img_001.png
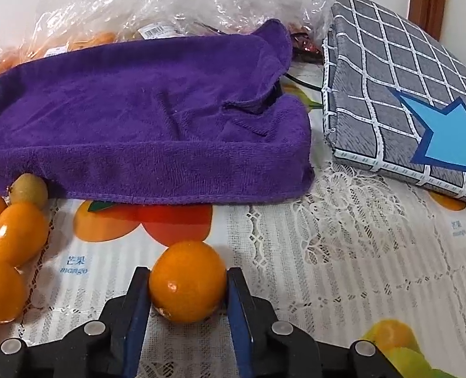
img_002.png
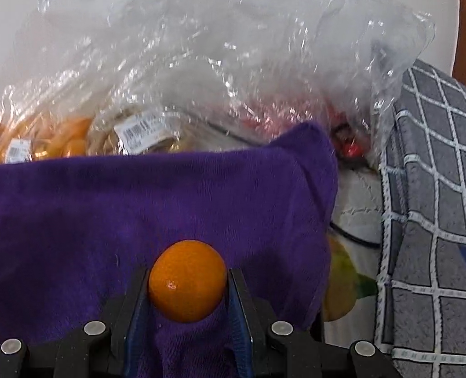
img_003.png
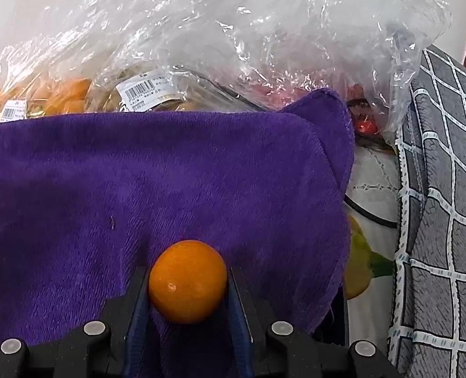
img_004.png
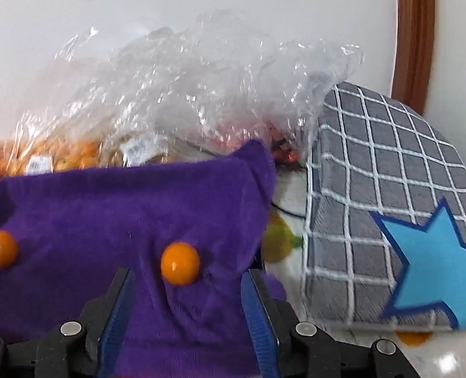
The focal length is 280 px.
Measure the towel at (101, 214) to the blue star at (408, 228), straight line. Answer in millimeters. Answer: 326
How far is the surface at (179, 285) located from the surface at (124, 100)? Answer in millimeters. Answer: 271
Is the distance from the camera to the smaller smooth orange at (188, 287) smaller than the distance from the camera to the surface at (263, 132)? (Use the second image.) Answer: Yes.
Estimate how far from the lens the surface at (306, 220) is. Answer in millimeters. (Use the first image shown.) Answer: 153
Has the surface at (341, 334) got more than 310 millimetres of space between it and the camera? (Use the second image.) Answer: No.
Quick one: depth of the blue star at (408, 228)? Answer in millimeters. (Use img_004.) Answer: 240
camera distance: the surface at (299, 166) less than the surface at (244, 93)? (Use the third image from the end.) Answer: Yes.
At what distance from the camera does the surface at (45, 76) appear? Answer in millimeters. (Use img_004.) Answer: 326
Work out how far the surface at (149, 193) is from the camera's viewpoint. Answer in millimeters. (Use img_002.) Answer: 211
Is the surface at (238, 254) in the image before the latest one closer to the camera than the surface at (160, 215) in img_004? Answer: Yes.
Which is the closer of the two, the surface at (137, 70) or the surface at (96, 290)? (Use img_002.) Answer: surface at (96, 290)
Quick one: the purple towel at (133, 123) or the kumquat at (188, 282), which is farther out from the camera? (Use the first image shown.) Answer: purple towel
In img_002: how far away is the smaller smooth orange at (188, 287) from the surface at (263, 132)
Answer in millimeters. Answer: 163
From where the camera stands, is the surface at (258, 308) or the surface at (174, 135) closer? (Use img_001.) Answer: surface at (258, 308)
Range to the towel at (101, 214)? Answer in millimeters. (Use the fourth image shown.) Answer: 284
